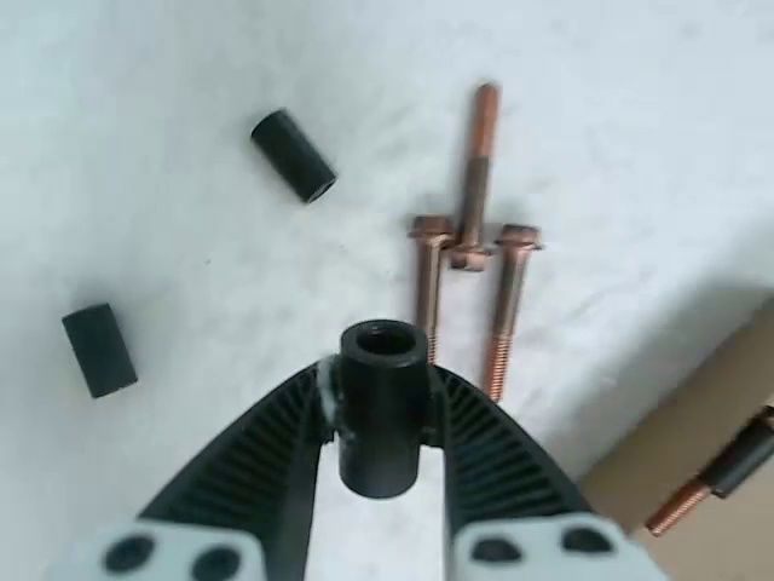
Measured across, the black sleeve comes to 2.3 centimetres.
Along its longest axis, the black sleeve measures 4.0 centimetres.
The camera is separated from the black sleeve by 11.4 centimetres.
